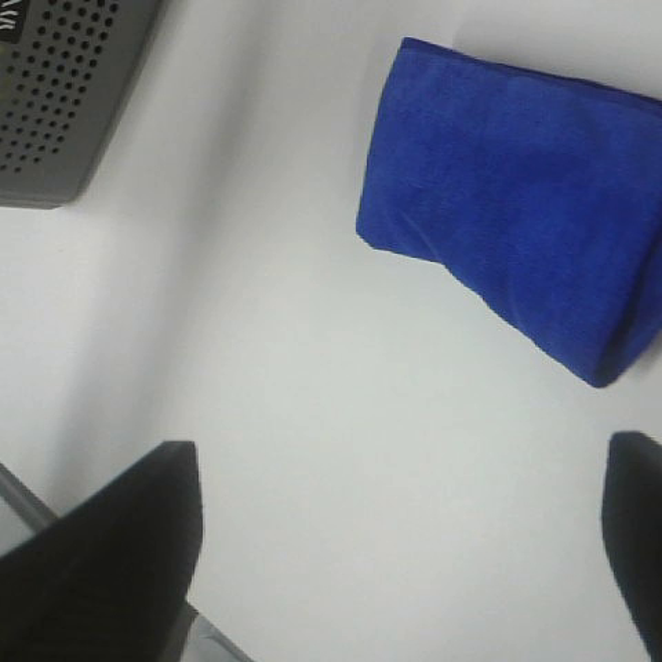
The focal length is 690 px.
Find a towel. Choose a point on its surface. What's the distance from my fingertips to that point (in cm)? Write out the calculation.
Where the fingertips would meet: at (398, 486), depth ≈ 12.0 cm
Towel: at (550, 208), depth ≈ 29.1 cm
Ahead = object depth - fingertip depth = 29.1 - 12.0 = 17.1 cm
Right of the fingertips ≈ 6.4 cm
Down from the fingertips ≈ -7.3 cm
Total distance = sqrt(ahead^2 + right^2 + down^2) = sqrt(17.1^2 + 6.4^2 + (-7.3)^2) = 19.7 cm
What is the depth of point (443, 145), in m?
0.316
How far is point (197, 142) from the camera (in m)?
0.456
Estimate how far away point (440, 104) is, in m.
0.317
